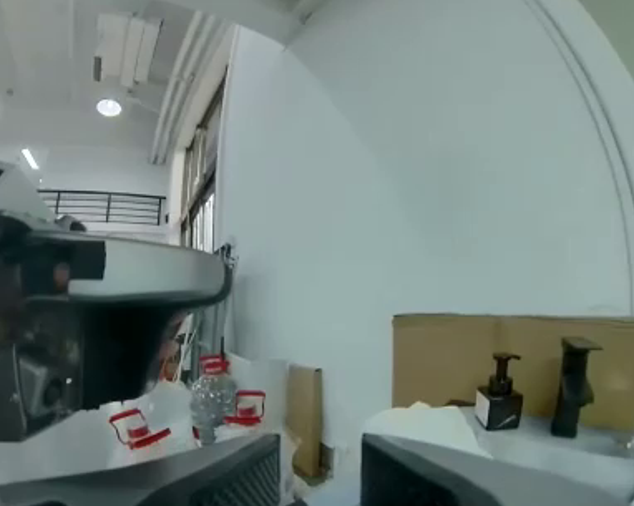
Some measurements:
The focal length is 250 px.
What's the range from the camera to the spot at pixel (203, 339)?
=> 138.5 cm.
Is the spot at pixel (337, 216) more remote from the camera than the spot at pixel (282, 92)?
=> No.
Which lies at the greater depth: the spot at pixel (523, 125) or the spot at pixel (259, 259)?
=> The spot at pixel (259, 259).
Between the spot at pixel (412, 340) and the spot at pixel (178, 261), which is nearer the lens?
=> The spot at pixel (178, 261).
